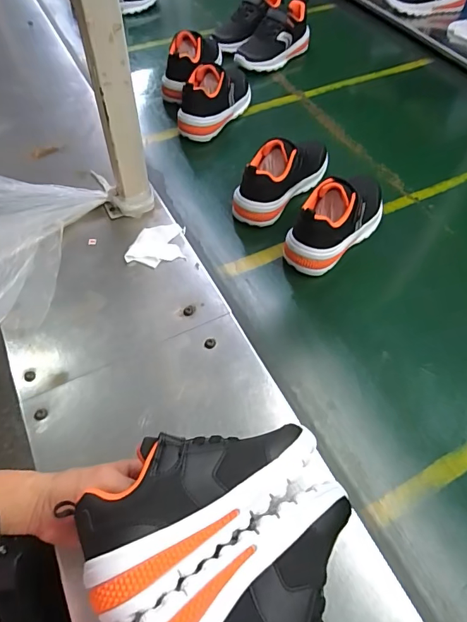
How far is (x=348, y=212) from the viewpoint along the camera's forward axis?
58.5 cm

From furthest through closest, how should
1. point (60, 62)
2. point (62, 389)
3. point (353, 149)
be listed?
1. point (60, 62)
2. point (353, 149)
3. point (62, 389)

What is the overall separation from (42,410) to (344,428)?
347 millimetres

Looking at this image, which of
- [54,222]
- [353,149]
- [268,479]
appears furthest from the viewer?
[353,149]

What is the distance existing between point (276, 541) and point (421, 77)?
3.705 feet

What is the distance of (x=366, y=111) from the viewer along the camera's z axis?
115.5 cm

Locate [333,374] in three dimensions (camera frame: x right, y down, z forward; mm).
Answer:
(128, 81, 552)

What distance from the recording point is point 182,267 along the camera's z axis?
0.598 m

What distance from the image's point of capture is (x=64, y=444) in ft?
1.488

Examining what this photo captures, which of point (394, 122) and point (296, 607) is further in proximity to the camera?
point (394, 122)

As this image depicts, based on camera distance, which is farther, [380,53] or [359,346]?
[380,53]

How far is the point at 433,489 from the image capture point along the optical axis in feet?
1.521

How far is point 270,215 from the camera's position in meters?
0.668

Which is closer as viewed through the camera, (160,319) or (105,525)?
(105,525)

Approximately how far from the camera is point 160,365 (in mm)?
507

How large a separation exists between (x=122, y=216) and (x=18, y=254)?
0.525 feet

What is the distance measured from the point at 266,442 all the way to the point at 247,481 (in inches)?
1.58

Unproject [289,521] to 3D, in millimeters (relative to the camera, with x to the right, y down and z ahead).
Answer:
(43, 164, 334)

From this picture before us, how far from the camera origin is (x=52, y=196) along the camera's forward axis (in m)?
0.645

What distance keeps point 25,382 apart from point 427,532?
0.467 meters

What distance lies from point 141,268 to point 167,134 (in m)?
0.376

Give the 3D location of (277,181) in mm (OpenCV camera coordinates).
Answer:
(67, -197, 642)

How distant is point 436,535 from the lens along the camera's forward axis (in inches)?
17.25
